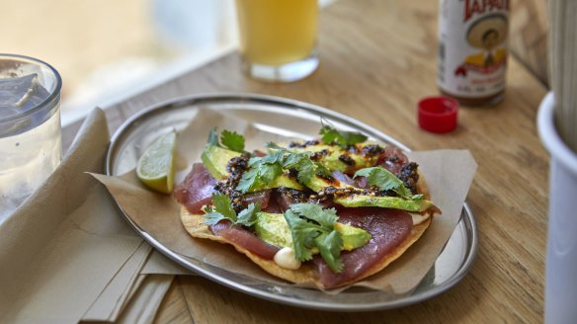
### How long is the sliced avocado located at column 285, row 238 please in inches? A rough figure will do.
About 3 inches

### In the real world, how wide is the lime wedge in inches? A rough figure will do.
About 1 inch

### I'm about to grab the red bottle cap. How wide is it in inches? A rough figure will do.
About 1 inch

### Does the raw tuna slice located at column 372, row 250 have a width larger than 3.3 inches?
No

### Could you tell me whether the sliced avocado located at column 285, row 238 would fit into a gap 1.2 inches wide?
Yes

